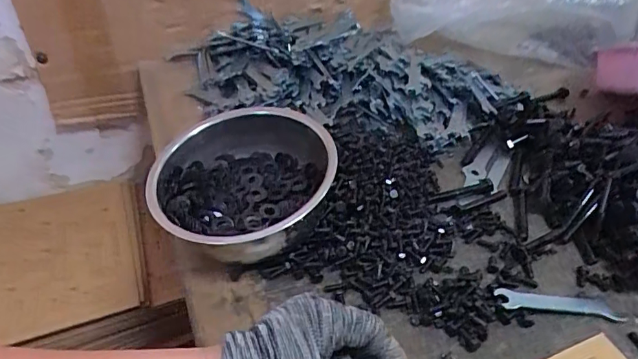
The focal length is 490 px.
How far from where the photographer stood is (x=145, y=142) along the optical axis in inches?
35.91

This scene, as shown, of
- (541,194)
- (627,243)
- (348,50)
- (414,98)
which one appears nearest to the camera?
(627,243)

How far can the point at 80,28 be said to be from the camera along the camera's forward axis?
681 mm

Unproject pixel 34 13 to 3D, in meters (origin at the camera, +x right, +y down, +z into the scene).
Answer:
(-0.389, -0.227, 0.671)

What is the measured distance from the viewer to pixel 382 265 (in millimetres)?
452

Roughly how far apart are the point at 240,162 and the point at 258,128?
48 mm

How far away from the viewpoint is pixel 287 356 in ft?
1.042

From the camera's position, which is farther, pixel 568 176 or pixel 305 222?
pixel 568 176

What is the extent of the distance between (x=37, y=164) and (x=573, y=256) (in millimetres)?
832

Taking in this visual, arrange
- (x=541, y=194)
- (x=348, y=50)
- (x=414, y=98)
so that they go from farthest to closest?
(x=348, y=50) → (x=414, y=98) → (x=541, y=194)

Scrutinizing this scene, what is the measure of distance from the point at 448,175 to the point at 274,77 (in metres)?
0.296

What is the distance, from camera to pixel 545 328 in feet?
1.339

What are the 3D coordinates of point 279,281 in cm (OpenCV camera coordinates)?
(-3.6, 9.2, 44.5)

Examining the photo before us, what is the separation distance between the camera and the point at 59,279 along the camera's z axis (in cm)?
76.5

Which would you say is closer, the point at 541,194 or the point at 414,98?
the point at 541,194

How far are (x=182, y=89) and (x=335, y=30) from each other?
256 mm

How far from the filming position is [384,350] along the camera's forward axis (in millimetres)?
339

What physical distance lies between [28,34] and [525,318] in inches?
28.85

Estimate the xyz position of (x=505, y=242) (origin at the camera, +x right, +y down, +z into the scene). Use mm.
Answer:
(187, 63, 492)

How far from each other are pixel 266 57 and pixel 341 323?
0.549 metres

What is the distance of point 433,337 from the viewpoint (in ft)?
1.314

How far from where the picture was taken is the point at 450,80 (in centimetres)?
71.8

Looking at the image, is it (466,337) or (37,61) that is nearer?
(466,337)
